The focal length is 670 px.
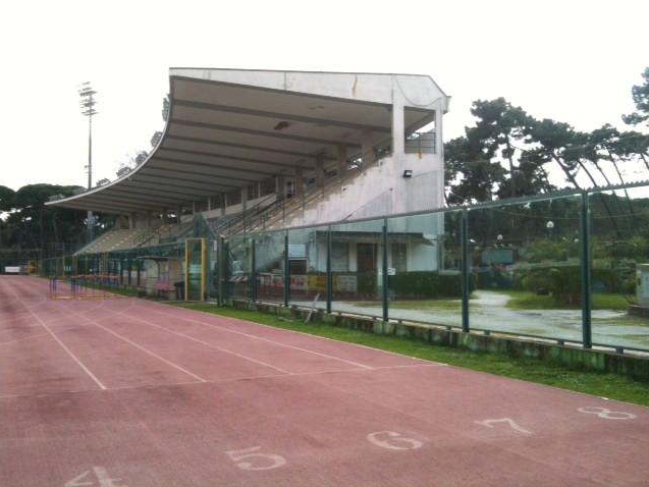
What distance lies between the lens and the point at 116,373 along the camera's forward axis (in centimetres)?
1093

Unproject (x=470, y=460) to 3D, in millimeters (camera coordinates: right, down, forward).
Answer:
(1315, 1955, 6028)

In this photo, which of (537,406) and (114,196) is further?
(114,196)

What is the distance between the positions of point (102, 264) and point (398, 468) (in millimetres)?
49788

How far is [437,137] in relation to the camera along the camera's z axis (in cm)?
3569

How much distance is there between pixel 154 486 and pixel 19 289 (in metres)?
47.3

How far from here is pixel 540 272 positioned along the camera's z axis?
11.6m

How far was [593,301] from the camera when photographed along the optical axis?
35.2 ft

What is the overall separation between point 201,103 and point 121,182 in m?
28.8

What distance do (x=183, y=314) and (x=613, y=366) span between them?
53.8ft

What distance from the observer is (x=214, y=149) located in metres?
42.2

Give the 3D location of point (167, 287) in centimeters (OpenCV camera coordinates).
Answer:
(-788, 223, 3353)

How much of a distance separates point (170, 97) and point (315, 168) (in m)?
16.8

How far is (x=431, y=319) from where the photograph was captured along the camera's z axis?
14478mm

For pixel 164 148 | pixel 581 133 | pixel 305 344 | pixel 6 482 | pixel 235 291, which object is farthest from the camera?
pixel 581 133

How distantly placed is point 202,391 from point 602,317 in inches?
250

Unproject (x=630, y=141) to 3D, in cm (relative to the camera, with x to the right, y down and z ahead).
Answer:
(2073, -695, 4530)

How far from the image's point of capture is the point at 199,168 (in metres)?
48.3

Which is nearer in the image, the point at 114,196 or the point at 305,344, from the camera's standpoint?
the point at 305,344

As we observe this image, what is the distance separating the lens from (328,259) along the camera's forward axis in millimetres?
18875

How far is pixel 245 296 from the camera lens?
2553 cm

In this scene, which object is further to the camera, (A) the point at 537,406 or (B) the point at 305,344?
(B) the point at 305,344

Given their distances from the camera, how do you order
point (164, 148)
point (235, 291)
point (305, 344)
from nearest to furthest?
point (305, 344), point (235, 291), point (164, 148)
